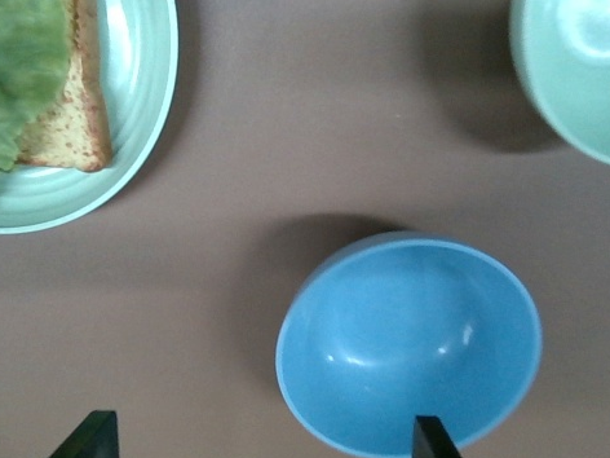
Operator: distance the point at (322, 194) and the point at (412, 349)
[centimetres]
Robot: 11.3 cm.
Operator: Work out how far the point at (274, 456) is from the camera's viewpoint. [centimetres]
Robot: 34.6 cm.
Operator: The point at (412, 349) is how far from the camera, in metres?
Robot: 0.308 m.
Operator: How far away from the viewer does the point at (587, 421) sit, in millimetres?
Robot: 341 mm.
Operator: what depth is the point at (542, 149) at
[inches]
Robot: 10.8 in.
